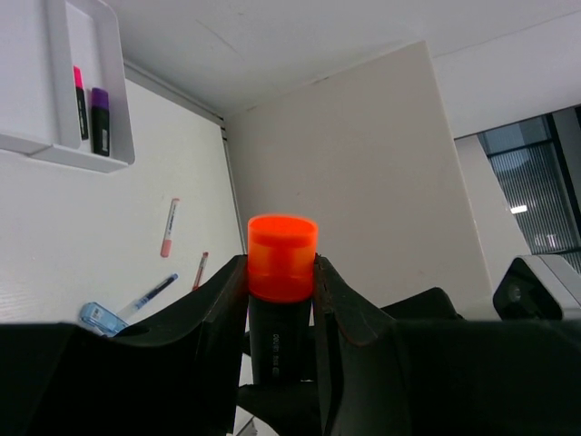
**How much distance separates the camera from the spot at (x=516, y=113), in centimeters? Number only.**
154.2

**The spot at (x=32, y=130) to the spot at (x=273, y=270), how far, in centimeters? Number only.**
46.3

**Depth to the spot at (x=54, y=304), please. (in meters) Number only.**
0.423

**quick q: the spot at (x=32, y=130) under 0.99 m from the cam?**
yes

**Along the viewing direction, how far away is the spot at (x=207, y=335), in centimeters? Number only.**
7.2

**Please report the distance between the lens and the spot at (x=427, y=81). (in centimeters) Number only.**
84.5

